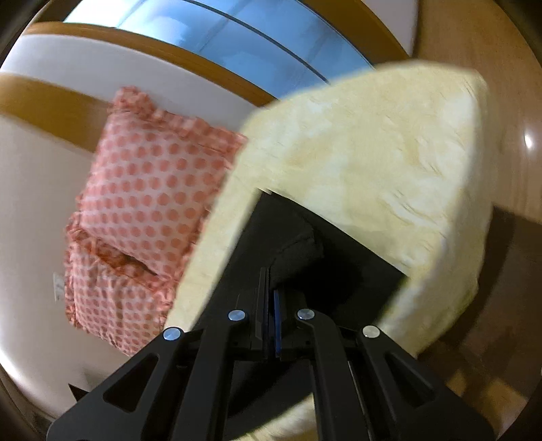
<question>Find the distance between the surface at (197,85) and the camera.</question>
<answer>52 cm</answer>
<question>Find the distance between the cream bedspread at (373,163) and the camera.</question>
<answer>13 cm</answer>
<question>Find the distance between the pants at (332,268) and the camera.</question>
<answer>13 cm</answer>
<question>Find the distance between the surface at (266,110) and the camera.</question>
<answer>38 cm</answer>
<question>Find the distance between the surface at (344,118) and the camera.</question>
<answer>18 cm</answer>
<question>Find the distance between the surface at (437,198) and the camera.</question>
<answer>9 cm</answer>
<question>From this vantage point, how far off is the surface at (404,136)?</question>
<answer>11 cm</answer>
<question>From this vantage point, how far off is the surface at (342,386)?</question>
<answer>4 cm</answer>
